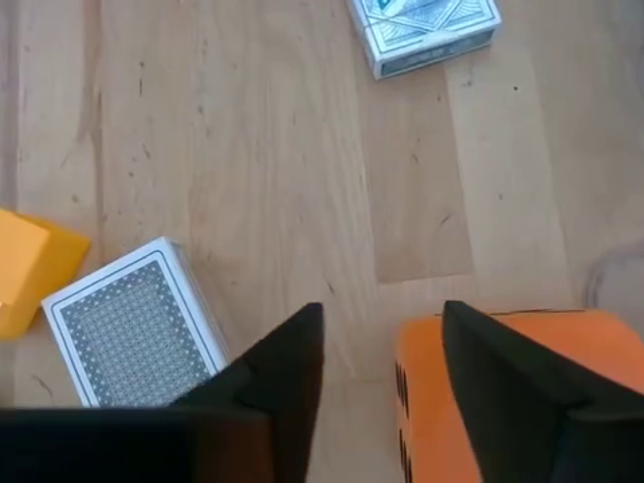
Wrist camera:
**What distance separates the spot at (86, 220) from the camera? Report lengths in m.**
around 0.230 m

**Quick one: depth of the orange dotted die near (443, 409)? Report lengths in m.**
around 0.122 m

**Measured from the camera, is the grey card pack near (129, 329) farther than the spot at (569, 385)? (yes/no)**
yes

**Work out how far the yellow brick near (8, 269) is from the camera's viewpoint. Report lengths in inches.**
around 7.7 in

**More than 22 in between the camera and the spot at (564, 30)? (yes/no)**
no

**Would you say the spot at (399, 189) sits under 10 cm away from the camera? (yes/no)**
no

